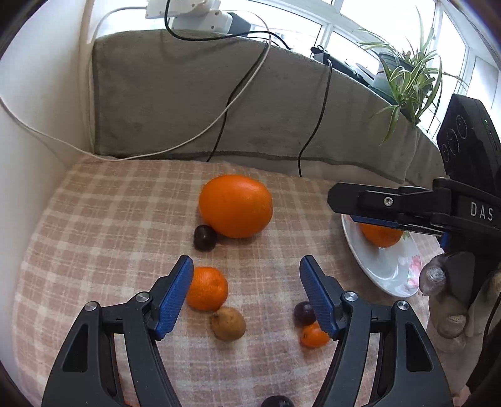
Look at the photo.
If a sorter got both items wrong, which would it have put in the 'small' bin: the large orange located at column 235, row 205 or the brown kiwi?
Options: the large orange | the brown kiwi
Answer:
the large orange
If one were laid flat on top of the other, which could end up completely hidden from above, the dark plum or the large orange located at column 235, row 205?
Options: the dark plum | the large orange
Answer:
the dark plum
